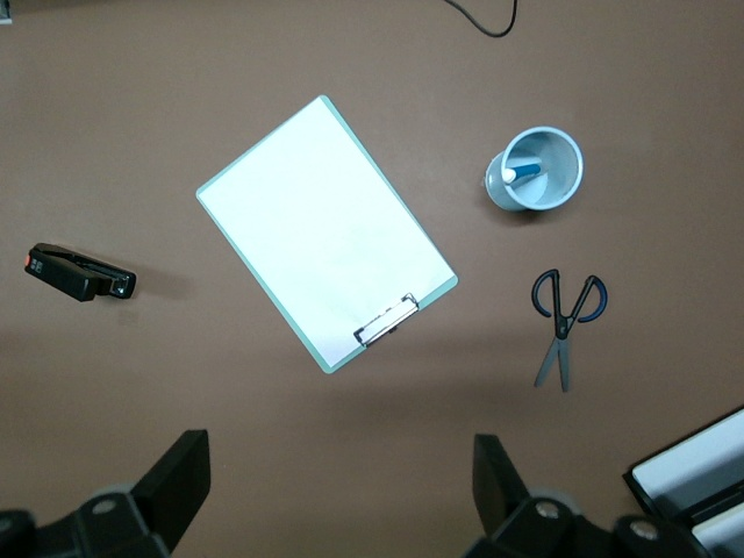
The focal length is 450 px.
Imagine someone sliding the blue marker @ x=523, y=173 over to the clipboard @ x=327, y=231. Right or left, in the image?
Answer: left
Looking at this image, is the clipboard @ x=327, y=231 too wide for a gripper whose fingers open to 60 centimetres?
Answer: no
